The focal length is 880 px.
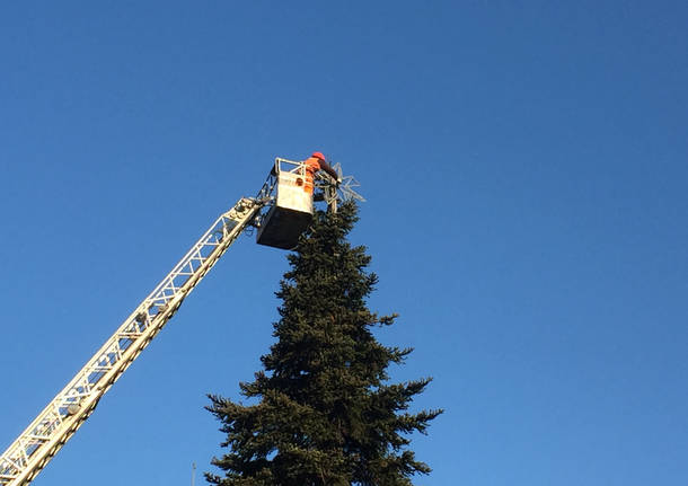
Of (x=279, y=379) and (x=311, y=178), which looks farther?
(x=311, y=178)

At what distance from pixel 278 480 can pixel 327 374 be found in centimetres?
461

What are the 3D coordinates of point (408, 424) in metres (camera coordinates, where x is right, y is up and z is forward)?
(2.65, -7.41, 36.03)

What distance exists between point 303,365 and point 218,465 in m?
5.41

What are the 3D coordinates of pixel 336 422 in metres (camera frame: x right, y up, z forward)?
(-0.30, -7.29, 35.91)

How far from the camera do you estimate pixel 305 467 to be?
108 feet

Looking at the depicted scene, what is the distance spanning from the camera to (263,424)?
34.8m

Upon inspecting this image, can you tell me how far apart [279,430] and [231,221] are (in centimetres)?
1764

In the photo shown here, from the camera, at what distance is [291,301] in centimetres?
3894

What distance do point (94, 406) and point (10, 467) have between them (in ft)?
15.7

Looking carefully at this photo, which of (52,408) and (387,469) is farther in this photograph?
(52,408)

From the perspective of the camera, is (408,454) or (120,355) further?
(120,355)

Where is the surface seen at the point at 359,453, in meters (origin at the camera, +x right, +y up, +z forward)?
(0.63, -8.66, 36.28)

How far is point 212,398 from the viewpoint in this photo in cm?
3638

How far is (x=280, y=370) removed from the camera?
38.2m

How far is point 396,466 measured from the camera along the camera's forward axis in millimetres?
35094

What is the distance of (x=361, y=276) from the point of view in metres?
40.3

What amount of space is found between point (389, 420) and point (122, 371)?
15.4 meters

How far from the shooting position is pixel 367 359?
127 ft

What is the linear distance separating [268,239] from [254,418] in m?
14.1

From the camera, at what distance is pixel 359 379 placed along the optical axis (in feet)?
119
